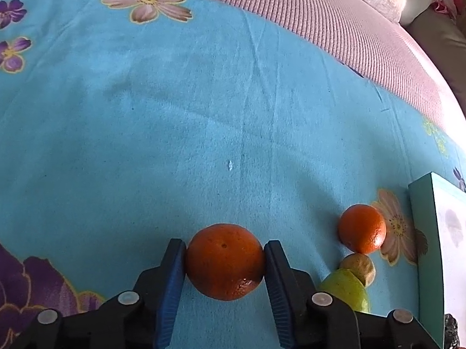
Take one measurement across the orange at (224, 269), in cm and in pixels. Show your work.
Real size ~ 3.4 cm
Endpoints: (224, 223), (224, 300)
Size in pixels = 300 - 223 = 77 px
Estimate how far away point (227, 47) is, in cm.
22.3
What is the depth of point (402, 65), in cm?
40.2
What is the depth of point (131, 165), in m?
0.145
